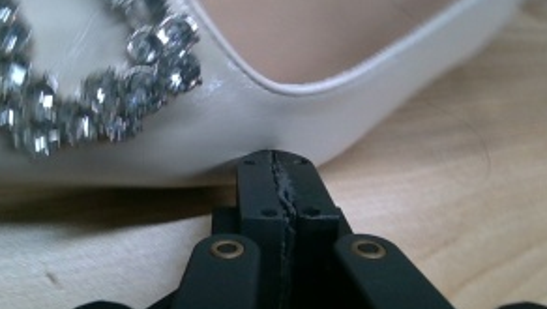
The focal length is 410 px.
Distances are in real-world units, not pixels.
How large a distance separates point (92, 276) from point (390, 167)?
100 mm

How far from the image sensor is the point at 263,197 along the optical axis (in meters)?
0.08

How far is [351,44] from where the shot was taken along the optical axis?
16.1 centimetres

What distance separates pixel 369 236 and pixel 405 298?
0.02 m

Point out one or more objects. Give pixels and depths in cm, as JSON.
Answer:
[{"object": "jewelled white shoe", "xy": [117, 96], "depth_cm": 7.0}]

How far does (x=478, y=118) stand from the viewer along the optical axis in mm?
172

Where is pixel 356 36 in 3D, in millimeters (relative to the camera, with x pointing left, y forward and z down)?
(-31, 164, -45)

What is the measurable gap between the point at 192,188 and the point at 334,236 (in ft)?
0.12

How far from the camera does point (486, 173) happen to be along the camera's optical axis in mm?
159

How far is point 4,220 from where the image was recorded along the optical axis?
9.0 centimetres

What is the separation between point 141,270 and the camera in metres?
0.10

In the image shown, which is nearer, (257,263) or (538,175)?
(257,263)

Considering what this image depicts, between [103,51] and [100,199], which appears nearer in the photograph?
[103,51]

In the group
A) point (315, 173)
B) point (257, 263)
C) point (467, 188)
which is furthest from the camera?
point (467, 188)

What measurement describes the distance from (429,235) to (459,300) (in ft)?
0.07

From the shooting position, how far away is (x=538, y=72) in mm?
202

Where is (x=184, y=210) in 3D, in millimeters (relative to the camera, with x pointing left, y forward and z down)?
(23, 103, 15)

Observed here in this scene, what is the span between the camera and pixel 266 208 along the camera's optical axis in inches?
3.16
